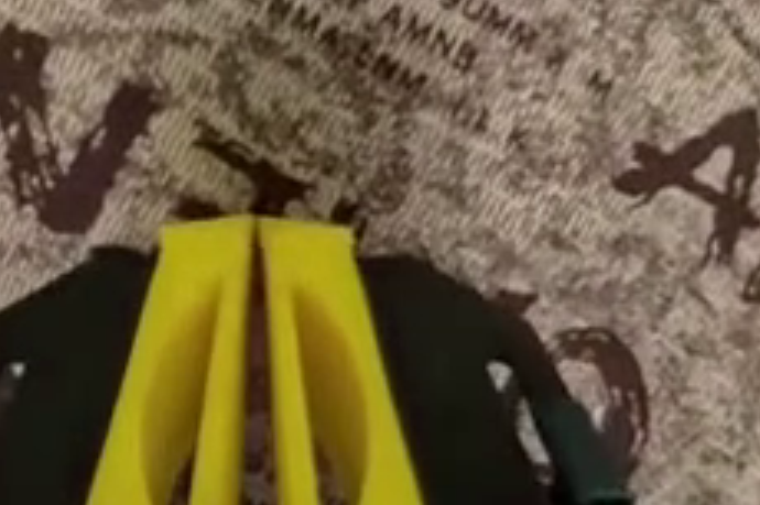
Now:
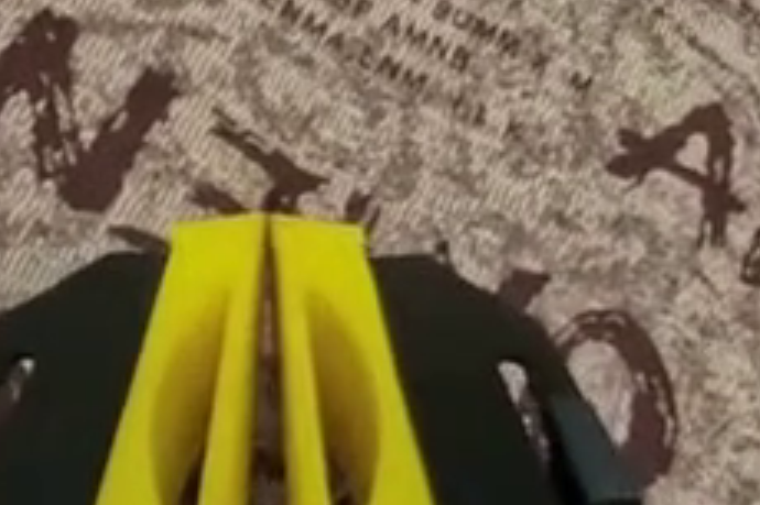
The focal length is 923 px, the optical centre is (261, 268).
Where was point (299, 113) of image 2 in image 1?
[286, 119]
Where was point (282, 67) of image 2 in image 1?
[269, 71]
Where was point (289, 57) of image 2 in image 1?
[277, 59]
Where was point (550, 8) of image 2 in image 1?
out of view
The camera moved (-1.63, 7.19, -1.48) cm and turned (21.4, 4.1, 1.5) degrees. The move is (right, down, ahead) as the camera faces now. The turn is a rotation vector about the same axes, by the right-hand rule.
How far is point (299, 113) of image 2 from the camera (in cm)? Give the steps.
Match in image 1: (286, 119)
Lens distortion: small
Without the rotation = (286, 119) rotated by (-21.4, -4.1, -1.5) degrees = (220, 468)
Disparity in y = 468 - 113 = 355 px
Pixels from centre = 468 - 268 = 200 px
Depth = (focal length * move down - pixels from centre * move ahead) / disparity = (923 * 7.19 - 200 * (-1.48)) / 355 = (6636.37 - (-296)) / 355 = 6932.37 / 355 = 19.5 cm
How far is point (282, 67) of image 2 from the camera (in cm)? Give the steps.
Match in image 1: (269, 71)
Lens distortion: small
Without the rotation = (269, 71) rotated by (-21.4, -4.1, -1.5) degrees = (202, 421)
Disparity in y = 421 - 67 = 354 px
Pixels from centre = 421 - 268 = 153 px
Depth = (focal length * move down - pixels from centre * move ahead) / disparity = (923 * 7.19 - 153 * (-1.48)) / 354 = (6636.37 - (-226.44)) / 354 = 6862.81 / 354 = 19.4 cm
